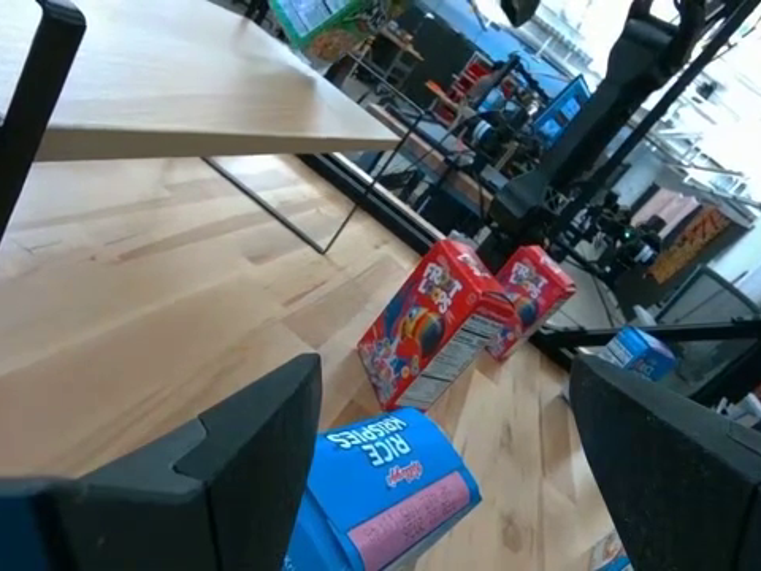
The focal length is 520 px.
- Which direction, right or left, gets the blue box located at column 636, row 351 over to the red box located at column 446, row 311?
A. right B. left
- B. left
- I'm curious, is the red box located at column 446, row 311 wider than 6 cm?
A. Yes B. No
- A. Yes
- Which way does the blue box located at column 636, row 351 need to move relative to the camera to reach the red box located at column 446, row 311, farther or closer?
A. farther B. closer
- B. closer
